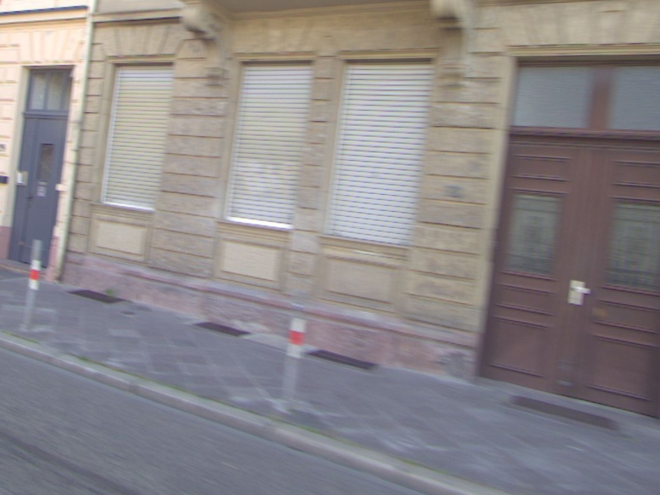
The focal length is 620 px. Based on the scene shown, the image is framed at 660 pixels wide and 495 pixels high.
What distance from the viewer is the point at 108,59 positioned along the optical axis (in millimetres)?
9016

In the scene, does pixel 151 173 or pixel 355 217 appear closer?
pixel 355 217

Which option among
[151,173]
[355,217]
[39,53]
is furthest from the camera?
[39,53]

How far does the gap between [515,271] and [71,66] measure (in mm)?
7223

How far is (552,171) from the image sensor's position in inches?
279

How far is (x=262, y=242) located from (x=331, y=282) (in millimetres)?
1058

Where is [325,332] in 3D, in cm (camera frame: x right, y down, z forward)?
(-8, 97, 753)

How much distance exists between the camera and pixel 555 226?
7.06 metres

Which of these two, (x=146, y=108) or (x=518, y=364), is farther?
(x=146, y=108)

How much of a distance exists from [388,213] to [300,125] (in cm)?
160

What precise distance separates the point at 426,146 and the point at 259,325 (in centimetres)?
290

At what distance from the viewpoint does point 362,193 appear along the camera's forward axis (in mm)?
7733

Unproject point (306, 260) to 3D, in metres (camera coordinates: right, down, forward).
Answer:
(-0.30, 0.15, 7.72)

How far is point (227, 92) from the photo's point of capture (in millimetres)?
8184

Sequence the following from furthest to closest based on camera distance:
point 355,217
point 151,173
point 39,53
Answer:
point 39,53
point 151,173
point 355,217

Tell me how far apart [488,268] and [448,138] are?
1.43 metres

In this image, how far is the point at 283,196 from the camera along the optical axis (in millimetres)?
8104

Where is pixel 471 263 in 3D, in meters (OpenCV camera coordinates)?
(1.47, 0.16, 7.02)

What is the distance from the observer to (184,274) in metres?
8.39

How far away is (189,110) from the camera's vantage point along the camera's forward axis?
8378mm

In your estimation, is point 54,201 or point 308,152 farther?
point 54,201

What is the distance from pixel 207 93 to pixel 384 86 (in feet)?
7.84

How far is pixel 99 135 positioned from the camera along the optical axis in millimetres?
9053
